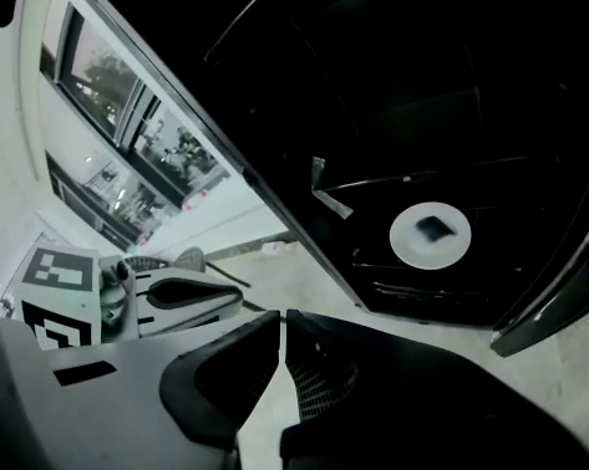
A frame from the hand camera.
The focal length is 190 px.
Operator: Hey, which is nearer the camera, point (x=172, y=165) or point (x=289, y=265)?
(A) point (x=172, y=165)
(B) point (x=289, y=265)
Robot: B
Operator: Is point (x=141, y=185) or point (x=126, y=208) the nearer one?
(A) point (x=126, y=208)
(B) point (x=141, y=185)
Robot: B
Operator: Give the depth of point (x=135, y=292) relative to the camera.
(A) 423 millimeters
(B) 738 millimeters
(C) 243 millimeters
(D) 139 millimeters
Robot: D
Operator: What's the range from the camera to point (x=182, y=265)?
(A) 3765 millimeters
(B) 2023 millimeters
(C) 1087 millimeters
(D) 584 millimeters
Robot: D
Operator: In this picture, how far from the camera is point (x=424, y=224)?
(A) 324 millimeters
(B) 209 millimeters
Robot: A
